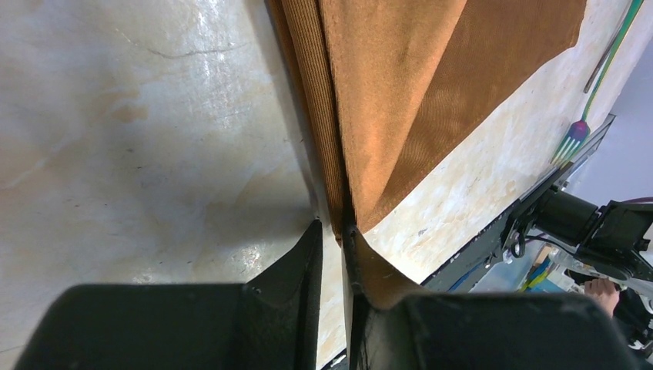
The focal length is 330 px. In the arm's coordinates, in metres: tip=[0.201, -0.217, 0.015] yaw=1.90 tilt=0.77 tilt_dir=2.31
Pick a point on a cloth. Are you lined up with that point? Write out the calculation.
Cloth: pixel (406, 67)
Going straight down, the gripper lands at: (327, 225)
Error right in the picture ≈ 0.039 m
Error up in the picture ≈ 0.064 m
Picture right, in the arm's axes = (cos(yaw), sin(yaw)) = (cos(1.90), sin(1.90)) = (-0.323, 0.946)
Picture up, in the arm's axes = (-sin(yaw), cos(yaw)) = (-0.946, -0.323)
Move = error right * picture right + error up * picture up = 0.039 * (-0.323, 0.946) + 0.064 * (-0.946, -0.323) = (-0.073, 0.016) m
Goal = tip + move = (0.201, -0.217) + (-0.073, 0.016) = (0.128, -0.201) m
Distance to move = sqrt((-0.073)^2 + 0.016^2) = 0.075 m
Lined up (within 0.02 m)? 0.075 >= 0.02, so no
